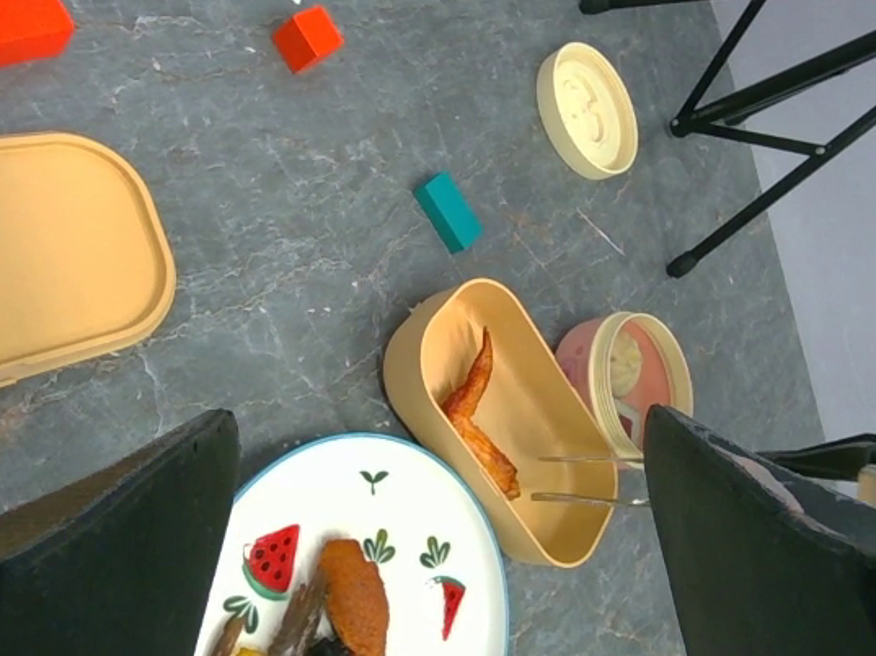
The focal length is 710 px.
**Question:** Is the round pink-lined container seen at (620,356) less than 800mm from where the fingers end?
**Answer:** yes

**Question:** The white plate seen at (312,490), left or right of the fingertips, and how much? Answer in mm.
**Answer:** 67mm left

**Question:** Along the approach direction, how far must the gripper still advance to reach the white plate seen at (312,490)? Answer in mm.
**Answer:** around 88mm

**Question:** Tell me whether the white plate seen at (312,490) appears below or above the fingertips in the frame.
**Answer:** below

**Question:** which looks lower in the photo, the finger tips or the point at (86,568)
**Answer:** the point at (86,568)

